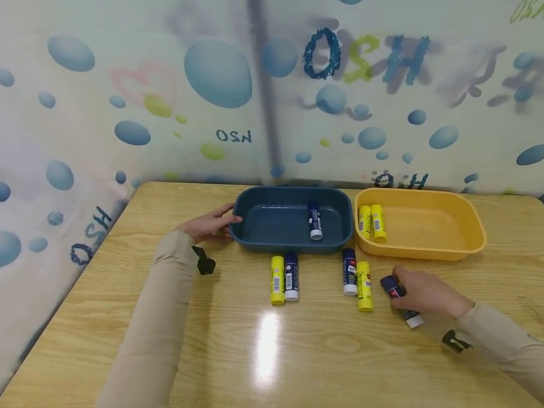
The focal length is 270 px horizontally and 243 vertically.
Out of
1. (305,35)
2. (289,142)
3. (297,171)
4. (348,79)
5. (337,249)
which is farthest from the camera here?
(297,171)

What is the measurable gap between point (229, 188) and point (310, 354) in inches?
18.07

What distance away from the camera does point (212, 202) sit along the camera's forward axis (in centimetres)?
67.6

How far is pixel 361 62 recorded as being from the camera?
0.445m

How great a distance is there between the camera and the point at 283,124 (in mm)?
558

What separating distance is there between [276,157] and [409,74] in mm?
321

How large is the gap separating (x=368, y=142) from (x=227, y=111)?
30.3cm

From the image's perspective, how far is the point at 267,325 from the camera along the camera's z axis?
0.465 meters

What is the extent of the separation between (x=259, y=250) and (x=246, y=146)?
25.6 centimetres

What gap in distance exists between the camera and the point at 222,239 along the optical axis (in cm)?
59.7

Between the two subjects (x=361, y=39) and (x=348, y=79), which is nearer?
(x=361, y=39)

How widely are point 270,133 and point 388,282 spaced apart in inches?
15.86

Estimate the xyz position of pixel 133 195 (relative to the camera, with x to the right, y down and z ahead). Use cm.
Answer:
(-34.1, -2.4, 70.5)

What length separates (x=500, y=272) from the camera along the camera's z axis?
482 millimetres

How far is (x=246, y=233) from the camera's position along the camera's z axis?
0.592 meters

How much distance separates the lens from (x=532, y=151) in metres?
0.477

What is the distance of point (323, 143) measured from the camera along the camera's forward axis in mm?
593

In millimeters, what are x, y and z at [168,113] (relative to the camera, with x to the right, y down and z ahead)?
(-209, -205, 575)

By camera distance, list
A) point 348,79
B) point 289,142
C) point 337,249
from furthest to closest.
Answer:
point 289,142 > point 337,249 > point 348,79

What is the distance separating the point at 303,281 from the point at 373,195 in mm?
267

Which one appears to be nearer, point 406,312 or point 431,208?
point 406,312

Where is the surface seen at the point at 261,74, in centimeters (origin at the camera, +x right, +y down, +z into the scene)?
(-1.8, -24.6, 46.3)

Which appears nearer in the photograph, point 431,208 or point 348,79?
point 348,79
